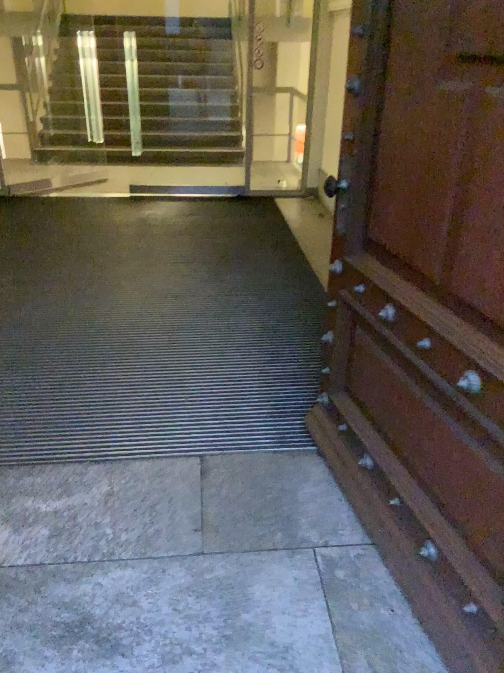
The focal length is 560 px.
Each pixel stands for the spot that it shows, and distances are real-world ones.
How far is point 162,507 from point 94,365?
1.09 meters

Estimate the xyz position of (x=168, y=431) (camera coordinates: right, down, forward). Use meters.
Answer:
(-0.35, 0.44, 2.38)

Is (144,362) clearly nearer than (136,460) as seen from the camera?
No

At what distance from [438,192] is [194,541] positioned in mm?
1326

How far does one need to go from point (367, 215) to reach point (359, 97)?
1.22 feet

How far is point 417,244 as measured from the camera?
61.6 inches

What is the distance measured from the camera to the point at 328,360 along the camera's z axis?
7.50 feet

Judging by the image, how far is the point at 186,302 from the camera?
3553 mm

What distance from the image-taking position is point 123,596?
1.67m

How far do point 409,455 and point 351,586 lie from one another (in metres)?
0.44

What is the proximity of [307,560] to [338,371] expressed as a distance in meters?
0.74

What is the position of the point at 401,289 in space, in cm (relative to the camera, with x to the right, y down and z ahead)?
(45, -12, 167)

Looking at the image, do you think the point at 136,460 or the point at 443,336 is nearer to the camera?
the point at 443,336

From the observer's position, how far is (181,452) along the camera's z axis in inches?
88.9

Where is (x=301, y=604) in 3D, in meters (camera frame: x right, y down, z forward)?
(0.15, 0.82, 1.66)

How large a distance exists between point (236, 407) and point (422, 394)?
1.10 metres

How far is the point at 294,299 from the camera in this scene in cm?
361

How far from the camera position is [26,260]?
413cm

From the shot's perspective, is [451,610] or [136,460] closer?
[451,610]

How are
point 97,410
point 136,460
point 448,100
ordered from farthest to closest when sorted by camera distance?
1. point 97,410
2. point 136,460
3. point 448,100

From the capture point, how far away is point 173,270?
4.01 metres

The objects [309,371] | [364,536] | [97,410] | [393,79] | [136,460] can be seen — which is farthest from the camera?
[309,371]

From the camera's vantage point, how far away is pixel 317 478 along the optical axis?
2.14m
